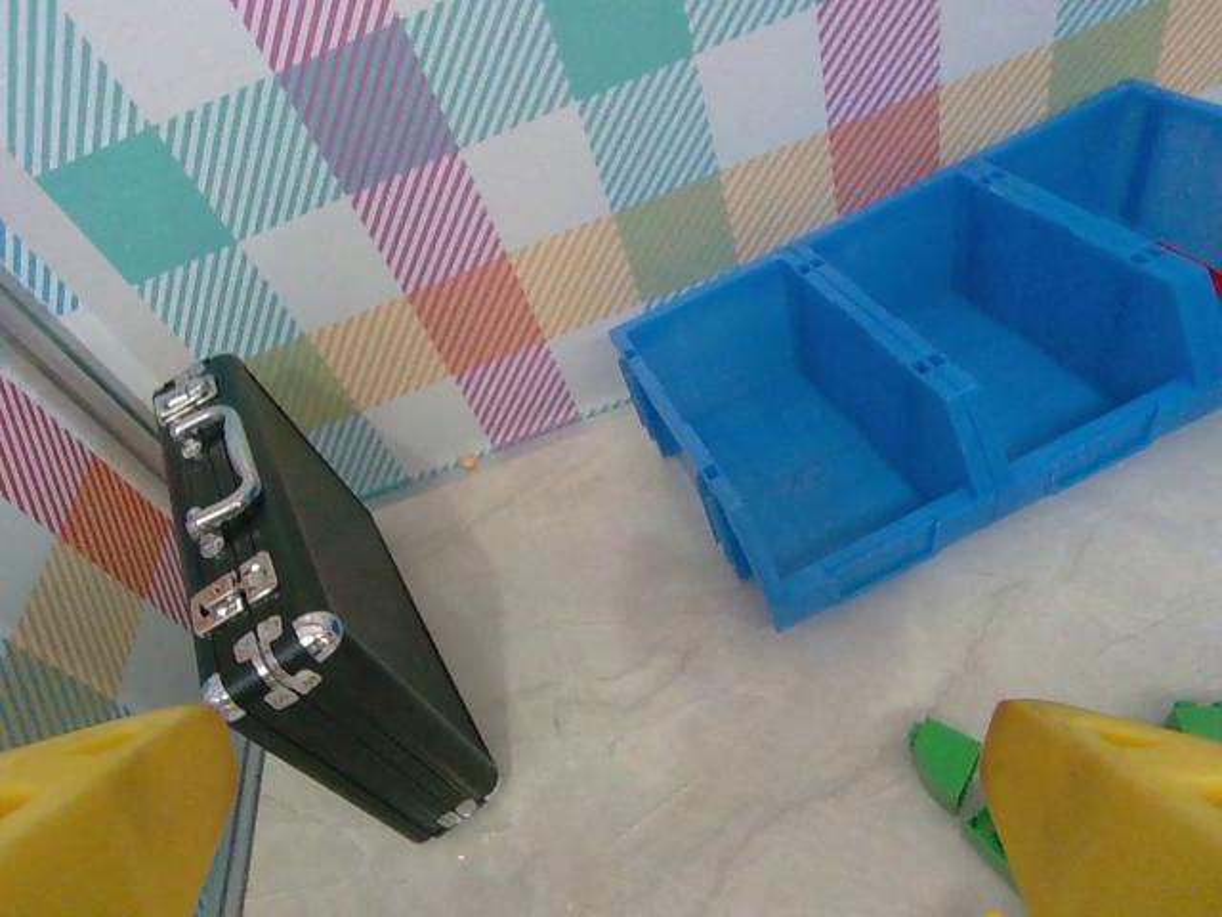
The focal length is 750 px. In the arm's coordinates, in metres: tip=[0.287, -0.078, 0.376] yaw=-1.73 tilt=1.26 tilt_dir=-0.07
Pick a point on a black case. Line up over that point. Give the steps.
Black case: at (319, 663)
Going straight down, the gripper lands: below the image
Gap right in the image ~ -0.172 m
Gap up in the image ~ 0.128 m
Image right, in the arm's axes = (cos(yaw), sin(yaw)) = (cos(-1.73), sin(-1.73)) = (-0.159, -0.987)
Image up, in the arm's axes = (-sin(yaw), cos(yaw)) = (0.987, -0.159)
Move = gap right * image right + gap up * image up = -0.172 * (-0.159, -0.987) + 0.128 * (0.987, -0.159) = (0.154, 0.149) m
Goal = tip + move = (0.287, -0.078) + (0.154, 0.149) = (0.441, 0.071) m
Length of the move = sqrt(0.154**2 + 0.149**2) = 0.214 m
Lined up to begin with (within 0.02 m)? 0.214 >= 0.02, so no
